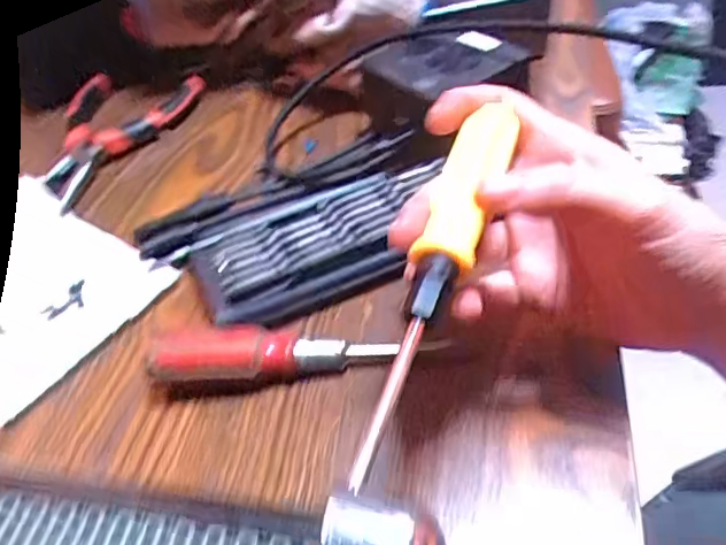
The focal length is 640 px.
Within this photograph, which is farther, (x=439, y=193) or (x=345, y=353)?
(x=345, y=353)

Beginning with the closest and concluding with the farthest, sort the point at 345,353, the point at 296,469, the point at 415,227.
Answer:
the point at 415,227 < the point at 296,469 < the point at 345,353

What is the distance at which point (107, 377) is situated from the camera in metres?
0.29

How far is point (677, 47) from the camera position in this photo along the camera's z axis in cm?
132.7

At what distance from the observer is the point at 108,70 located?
1.584 ft

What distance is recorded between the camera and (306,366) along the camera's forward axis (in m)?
0.27

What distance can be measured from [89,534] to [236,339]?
5.55 inches

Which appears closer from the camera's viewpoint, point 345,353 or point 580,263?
point 580,263

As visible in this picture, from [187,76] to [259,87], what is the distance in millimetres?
54

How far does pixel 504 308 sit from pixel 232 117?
27.7cm

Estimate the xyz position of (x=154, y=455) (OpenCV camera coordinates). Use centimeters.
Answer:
(-8.5, 7.5, 26.3)

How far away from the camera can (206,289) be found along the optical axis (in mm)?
310

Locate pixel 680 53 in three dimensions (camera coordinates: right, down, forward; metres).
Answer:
(0.666, -0.459, 1.344)

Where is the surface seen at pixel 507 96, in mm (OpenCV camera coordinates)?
(55, -67, 245)

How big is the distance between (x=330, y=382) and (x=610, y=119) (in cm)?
80.0

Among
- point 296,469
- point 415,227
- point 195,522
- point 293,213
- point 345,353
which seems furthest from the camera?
point 293,213

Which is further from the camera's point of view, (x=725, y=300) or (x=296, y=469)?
(x=296, y=469)

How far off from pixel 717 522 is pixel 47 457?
1.442 feet

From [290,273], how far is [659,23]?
4.064ft

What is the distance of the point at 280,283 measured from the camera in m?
0.30

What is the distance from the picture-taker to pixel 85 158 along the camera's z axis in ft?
1.34

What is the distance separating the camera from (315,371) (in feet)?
0.90

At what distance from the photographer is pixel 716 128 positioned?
1381 mm
